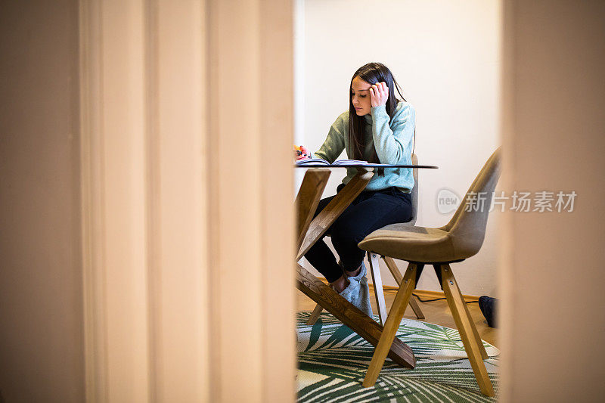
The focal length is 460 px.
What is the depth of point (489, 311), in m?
2.08
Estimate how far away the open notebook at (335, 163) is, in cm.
152.0
